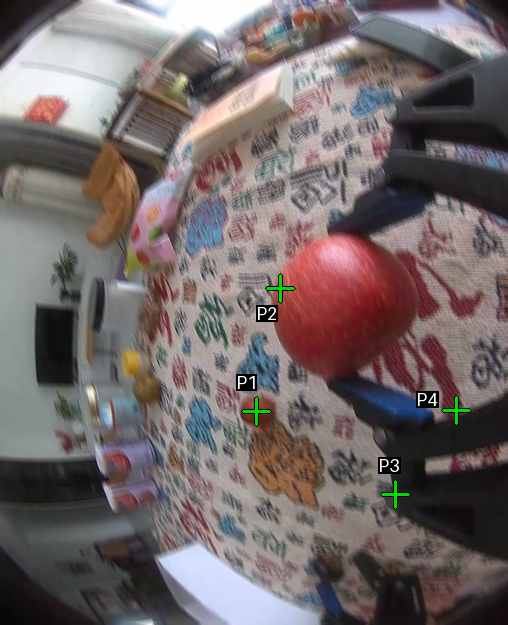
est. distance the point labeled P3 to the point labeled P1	0.154 metres
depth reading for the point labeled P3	0.055 metres
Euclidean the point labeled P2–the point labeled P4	0.148 metres
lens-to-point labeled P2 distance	0.099 metres
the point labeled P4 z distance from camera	0.116 metres
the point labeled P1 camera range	0.197 metres
